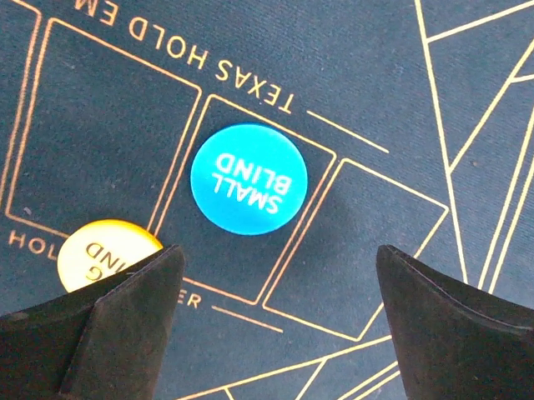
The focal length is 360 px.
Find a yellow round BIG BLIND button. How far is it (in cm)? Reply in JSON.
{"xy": [109, 243], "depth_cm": 16.4}
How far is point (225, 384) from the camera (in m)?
0.207
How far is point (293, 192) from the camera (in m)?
0.159
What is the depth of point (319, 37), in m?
0.140
